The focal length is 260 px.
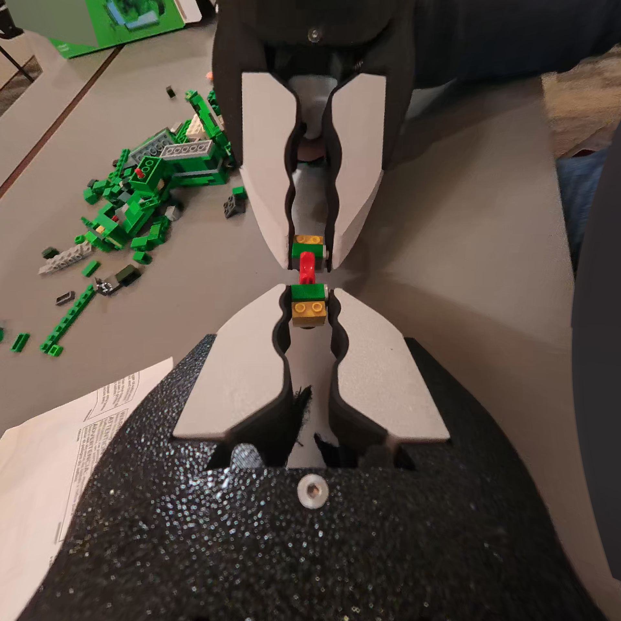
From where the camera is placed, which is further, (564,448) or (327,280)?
(327,280)

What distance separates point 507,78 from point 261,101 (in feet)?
0.773

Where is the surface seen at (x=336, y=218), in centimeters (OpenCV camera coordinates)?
(1.3, -4.7, 13.2)

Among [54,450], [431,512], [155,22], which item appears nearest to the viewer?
[431,512]

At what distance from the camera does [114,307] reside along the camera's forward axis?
215 millimetres

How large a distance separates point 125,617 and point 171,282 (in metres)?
0.207

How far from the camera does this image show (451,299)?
0.160m

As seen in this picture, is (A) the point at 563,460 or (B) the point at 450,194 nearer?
(A) the point at 563,460

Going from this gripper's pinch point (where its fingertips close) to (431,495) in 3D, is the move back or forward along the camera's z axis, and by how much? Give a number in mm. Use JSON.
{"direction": "back", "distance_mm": 95}

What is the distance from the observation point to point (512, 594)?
0.127 feet

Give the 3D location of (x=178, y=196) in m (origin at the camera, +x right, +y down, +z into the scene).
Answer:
(-0.129, -0.111, 0.255)

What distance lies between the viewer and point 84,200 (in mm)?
287

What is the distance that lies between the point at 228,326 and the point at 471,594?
0.089 m

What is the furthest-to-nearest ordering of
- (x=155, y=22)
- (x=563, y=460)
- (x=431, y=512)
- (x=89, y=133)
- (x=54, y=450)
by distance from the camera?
(x=155, y=22)
(x=89, y=133)
(x=54, y=450)
(x=563, y=460)
(x=431, y=512)

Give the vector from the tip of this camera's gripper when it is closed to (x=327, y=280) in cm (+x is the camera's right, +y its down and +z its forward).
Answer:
(1.2, -1.2, 3.9)

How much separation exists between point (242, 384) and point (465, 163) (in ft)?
0.744

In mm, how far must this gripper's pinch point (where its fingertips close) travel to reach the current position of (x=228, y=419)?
88

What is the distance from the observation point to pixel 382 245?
18.5 centimetres

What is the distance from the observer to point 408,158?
211mm

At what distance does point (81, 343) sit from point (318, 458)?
8.09 inches

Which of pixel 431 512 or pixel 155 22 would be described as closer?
pixel 431 512

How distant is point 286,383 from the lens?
0.076 meters

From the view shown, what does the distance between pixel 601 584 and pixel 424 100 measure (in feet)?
1.066

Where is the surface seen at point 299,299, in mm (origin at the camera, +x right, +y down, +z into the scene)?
(-5, -5, 124)

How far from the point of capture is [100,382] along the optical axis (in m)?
0.189

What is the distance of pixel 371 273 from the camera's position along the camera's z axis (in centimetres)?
17.8

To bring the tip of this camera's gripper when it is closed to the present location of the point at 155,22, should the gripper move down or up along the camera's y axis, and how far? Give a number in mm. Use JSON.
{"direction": "up", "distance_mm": 449}
